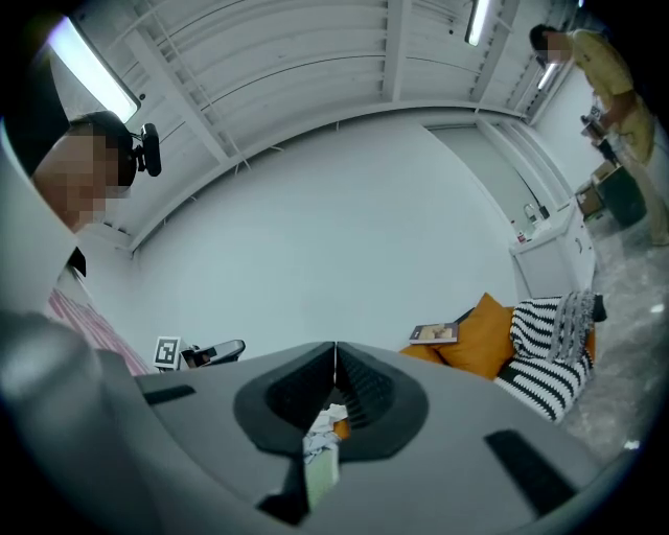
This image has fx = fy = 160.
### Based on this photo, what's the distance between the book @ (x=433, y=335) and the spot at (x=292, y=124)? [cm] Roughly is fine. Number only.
184

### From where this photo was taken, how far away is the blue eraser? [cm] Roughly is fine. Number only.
Not in view.

